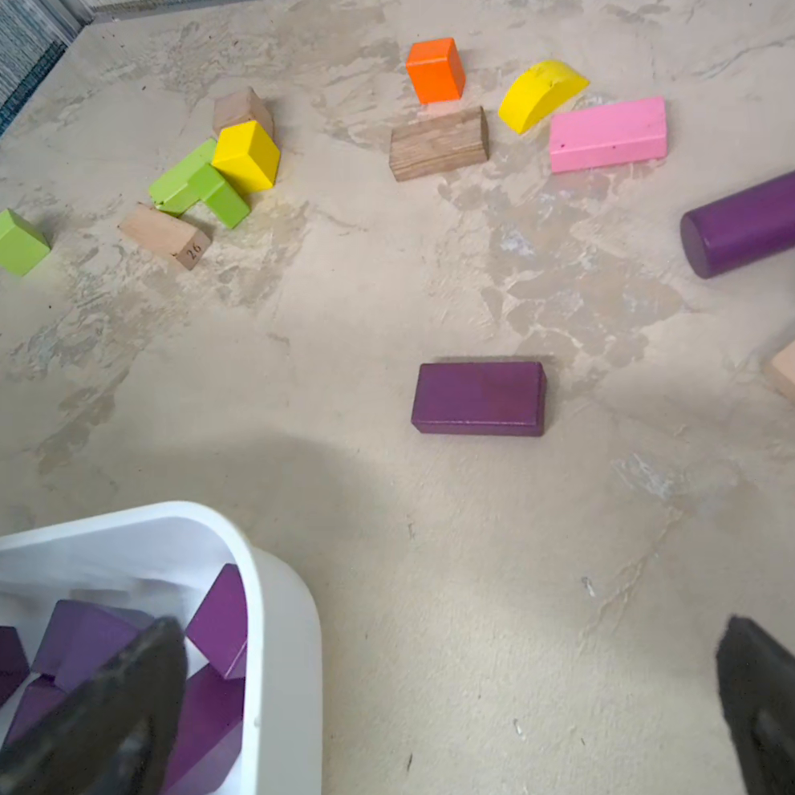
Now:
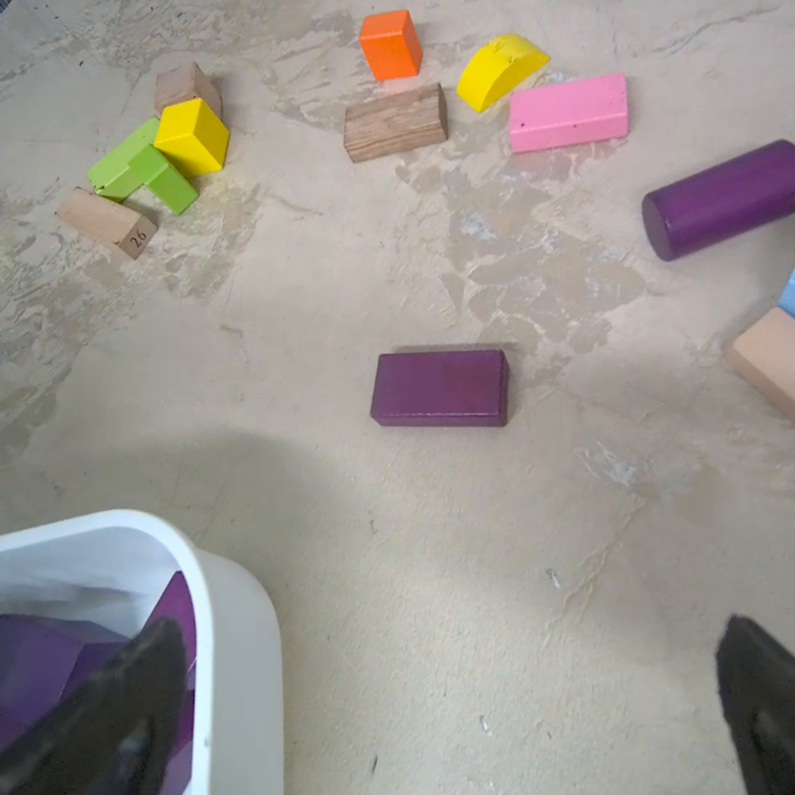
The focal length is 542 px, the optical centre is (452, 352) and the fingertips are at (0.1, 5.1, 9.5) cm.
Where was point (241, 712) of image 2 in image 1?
[284, 702]
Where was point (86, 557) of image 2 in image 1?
[140, 547]
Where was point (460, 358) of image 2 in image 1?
[499, 370]
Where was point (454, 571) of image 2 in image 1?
[490, 576]
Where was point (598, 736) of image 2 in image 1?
[632, 745]
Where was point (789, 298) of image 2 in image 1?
out of view
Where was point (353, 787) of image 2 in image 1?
[387, 783]
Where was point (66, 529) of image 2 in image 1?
[123, 519]
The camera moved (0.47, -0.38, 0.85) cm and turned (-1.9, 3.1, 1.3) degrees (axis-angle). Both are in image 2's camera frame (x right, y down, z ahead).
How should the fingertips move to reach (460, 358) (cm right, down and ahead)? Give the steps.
Same point in image 1: (499, 370)
Lens distortion: small
With the camera's turn undone = (499, 370) rotated by (1.9, -3.1, -1.3) degrees = (470, 351)
Shift in x = 470 - 460 = 10 px
Pixels from centre = 470 - 452 = 18 px
Depth = (focal length · move right - pixels from centre · move ahead) / shift = (542 · 0.47 - 18 · 0.85) / 10 = (254.74 - 15.3) / 10 = 239.44 / 10 = 23.9 cm
Right of the camera = (x - centre x) · depth / focal length = (460 - 452) · 23.9 / 542 = 0.4 cm
Down from the camera = (y - centre y) · depth / focal length = (358 - 352) · 23.9 / 542 = 0.3 cm
Offset = (right, down, depth) - fingertips = (0.4, 0.3, 23.9) - (0.1, 5.1, 9.5) = (0.3, -4.8, 14.4) cm
Would closing now pinch that exact spot? no
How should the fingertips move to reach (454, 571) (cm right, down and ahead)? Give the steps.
Same point in image 1: (490, 576)
Lens distortion: small
With the camera's turn undone = (490, 576) rotated by (1.9, -3.1, -1.3) degrees = (465, 554)
Shift in y = 554 - 571 = -17 px
Pixels from centre = 554 - 352 = 202 px
Depth = (focal length · move down - pixels from centre · move ahead) / shift = (542 · (-0.38) - 202 · 0.85) / (-17) = (-205.96 - 171.7) / (-17) = -377.66 / (-17) = 22.2 cm
Right of the camera ≈ 0.1 cm
Down from the camera ≈ 8.4 cm
Offset = (right, down, depth) - fingertips = (0.1, 8.4, 22.2) - (0.1, 5.1, 9.5) = (0.0, 3.3, 12.7) cm
Would closing now pinch that exact spot? no
